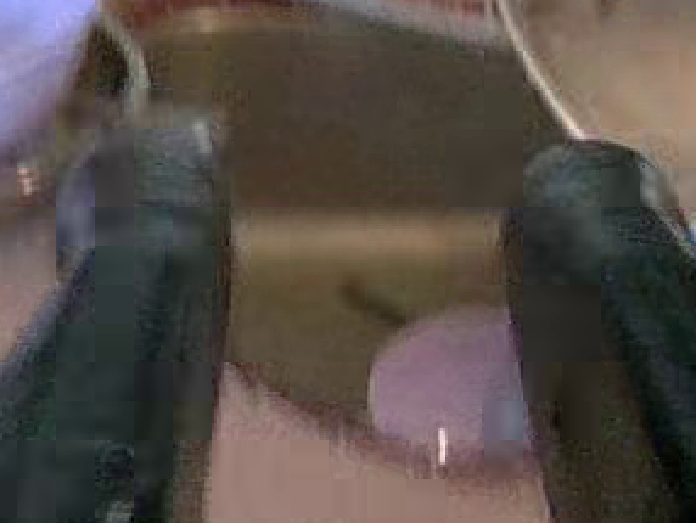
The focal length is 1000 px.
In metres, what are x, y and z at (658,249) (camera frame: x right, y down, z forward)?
(0.025, -0.001, 0.080)

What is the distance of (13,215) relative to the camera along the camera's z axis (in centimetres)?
26.9

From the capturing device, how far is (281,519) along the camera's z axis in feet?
0.704

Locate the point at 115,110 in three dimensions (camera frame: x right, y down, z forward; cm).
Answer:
(-7.1, -4.6, 29.4)

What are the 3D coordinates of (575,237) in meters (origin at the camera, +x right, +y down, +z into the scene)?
(0.020, -0.002, 0.087)

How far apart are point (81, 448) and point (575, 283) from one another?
4.3cm

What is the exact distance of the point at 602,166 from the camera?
0.315 ft

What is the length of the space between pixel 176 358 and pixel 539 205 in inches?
1.65

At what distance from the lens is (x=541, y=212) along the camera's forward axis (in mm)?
94

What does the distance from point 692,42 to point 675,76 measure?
0.017m

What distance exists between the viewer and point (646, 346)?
2.76 inches

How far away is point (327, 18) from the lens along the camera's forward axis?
1.650 feet

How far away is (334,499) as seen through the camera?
8.75 inches

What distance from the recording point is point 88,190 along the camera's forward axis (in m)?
0.088

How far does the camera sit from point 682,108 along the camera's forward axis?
27.1 cm
